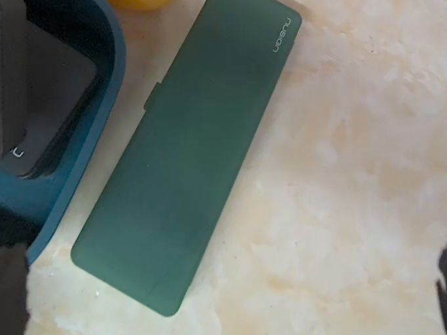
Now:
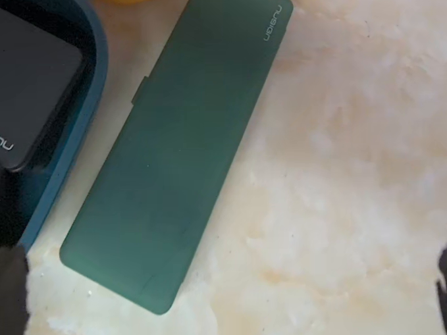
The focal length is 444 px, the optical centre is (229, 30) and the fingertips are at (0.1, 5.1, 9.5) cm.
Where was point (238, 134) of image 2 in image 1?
[246, 143]
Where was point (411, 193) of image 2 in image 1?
[412, 205]
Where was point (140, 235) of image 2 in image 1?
[149, 239]
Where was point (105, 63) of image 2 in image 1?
[122, 67]
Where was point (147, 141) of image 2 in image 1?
[158, 146]
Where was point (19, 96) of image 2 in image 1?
[28, 104]
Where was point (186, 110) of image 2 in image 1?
[197, 117]
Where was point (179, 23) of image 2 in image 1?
[191, 32]
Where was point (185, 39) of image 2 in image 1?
[197, 48]
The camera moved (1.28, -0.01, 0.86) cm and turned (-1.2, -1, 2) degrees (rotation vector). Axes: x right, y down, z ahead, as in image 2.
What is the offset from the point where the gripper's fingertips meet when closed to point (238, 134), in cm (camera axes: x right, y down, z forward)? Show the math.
Match in image 1: (246, 143)
Lens distortion: small
Without the rotation = (246, 143) rotated by (1.2, 1, -2) degrees = (257, 132)
Parallax in x = 257 - 238 = 19 px
Pixels from centre = 257 - 229 = 28 px
Depth = (focal length × move right - pixels from centre × move ahead) / parallax = (444 × 1.28 - 28 × 0.86) / 19 = (568.32 - 24.08) / 19 = 544.24 / 19 = 28.6 cm
Right of the camera ≈ 0.6 cm
Down from the camera ≈ 6.2 cm
From the fingertips = (right, down, depth) - fingertips = (0.6, 6.2, 28.6) - (0.1, 5.1, 9.5) = (0.5, 1.1, 19.1) cm
Between the fingers? no
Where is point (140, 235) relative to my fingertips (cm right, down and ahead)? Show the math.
Match in image 1: (149, 239)
Lens distortion: small
Without the rotation = (149, 239) rotated by (1.2, 1, -2) degrees = (165, 230)
Parallax in x = 165 - 140 = 25 px
Pixels from centre = 165 - 229 = -64 px
Depth = (focal length × move right - pixels from centre × move ahead) / parallax = (444 × 1.28 - (-64) × 0.86) / 25 = (568.32 - (-55.04)) / 25 = 623.36 / 25 = 24.9 cm
Right of the camera ≈ -5.0 cm
Down from the camera ≈ 10.8 cm
From the fingertips = (right, down, depth) - fingertips = (-5.0, 10.8, 24.9) - (0.1, 5.1, 9.5) = (-5.1, 5.7, 15.4) cm
Between the fingers? no
